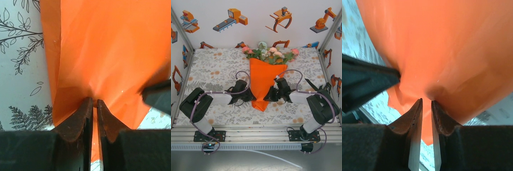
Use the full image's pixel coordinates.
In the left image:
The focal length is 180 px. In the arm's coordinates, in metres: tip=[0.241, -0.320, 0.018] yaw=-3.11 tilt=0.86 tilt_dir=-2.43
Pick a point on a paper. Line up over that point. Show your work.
Paper: at (130, 39)
Where the gripper would land: (91, 100)
Gap right in the image ≈ 0.044 m
Gap up in the image ≈ 0.048 m
Image right, in the arm's axes = (cos(yaw), sin(yaw)) = (cos(-3.11), sin(-3.11)) = (-1.000, -0.032)
Image up, in the arm's axes = (-sin(yaw), cos(yaw)) = (0.032, -1.000)
Move = gap right × image right + gap up × image up = 0.044 × (-1.000, -0.032) + 0.048 × (0.032, -1.000) = (-0.042, -0.049) m
Goal = tip + move = (0.241, -0.320) + (-0.042, -0.049) = (0.199, -0.369) m
Distance to move = √((-0.042)² + (-0.049)²) = 0.065 m
Lined up already (within 0.02 m)? 0.065 ≥ 0.02, so no
